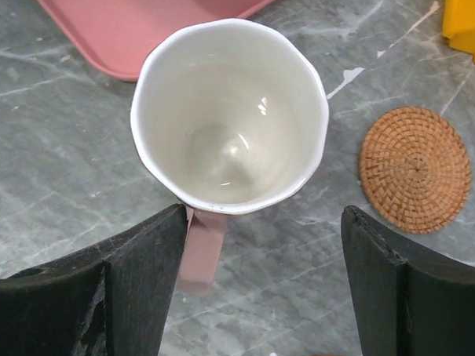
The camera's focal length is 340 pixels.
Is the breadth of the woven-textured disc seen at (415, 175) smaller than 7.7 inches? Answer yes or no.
Yes.
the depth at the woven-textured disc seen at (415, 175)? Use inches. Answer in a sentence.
From the lens, the woven-textured disc seen at (415, 175) is about 11.2 inches away.
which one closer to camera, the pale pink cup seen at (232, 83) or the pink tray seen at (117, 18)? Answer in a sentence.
The nearer to the camera, of the pale pink cup seen at (232, 83) and the pink tray seen at (117, 18), is the pale pink cup.
